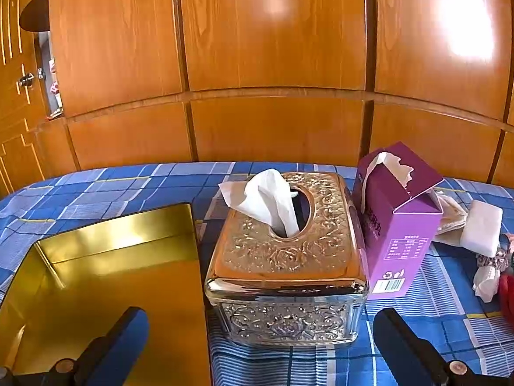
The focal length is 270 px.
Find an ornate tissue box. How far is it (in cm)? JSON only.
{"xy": [273, 290], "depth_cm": 17.4}
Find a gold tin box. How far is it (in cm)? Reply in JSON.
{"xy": [76, 280], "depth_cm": 31.1}
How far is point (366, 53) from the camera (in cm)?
41.1
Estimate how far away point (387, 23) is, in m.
0.363
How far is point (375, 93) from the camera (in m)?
0.459
